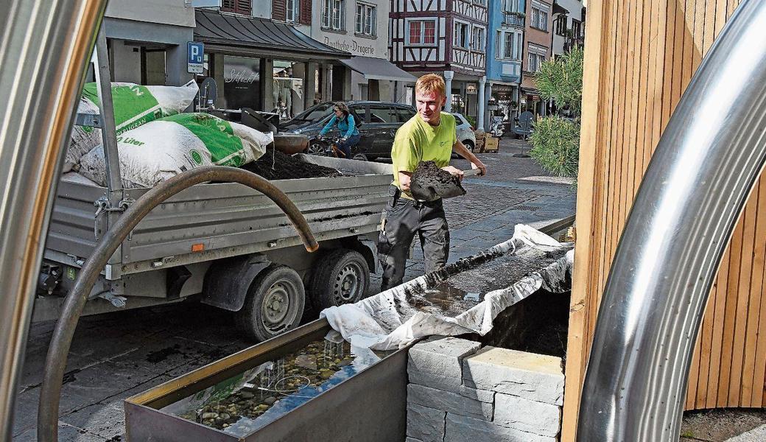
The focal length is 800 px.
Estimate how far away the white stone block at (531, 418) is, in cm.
350.4
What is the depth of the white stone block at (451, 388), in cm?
365.0
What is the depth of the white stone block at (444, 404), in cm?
366.4
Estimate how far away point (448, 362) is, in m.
3.676
